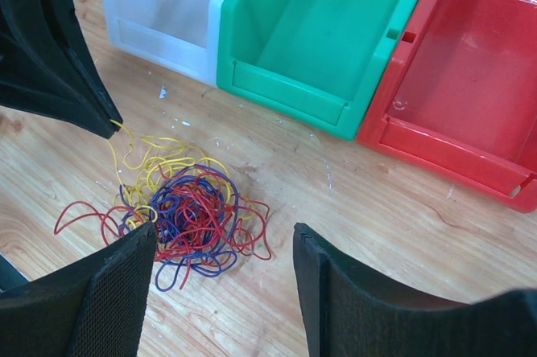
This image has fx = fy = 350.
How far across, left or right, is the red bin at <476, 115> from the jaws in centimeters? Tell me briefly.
Estimate: 18.7 centimetres right.
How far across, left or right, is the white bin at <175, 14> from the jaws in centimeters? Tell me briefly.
Estimate: 6.0 centimetres left.
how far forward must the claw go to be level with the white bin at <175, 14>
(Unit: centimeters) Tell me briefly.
Close to 27.5 centimetres.
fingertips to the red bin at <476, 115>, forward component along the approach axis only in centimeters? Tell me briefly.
Still 13.1 centimetres.
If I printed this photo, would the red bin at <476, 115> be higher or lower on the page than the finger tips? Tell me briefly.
In the photo, the red bin at <476, 115> appears higher than the finger tips.
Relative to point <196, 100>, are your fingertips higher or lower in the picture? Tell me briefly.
The fingertips are lower in the picture.
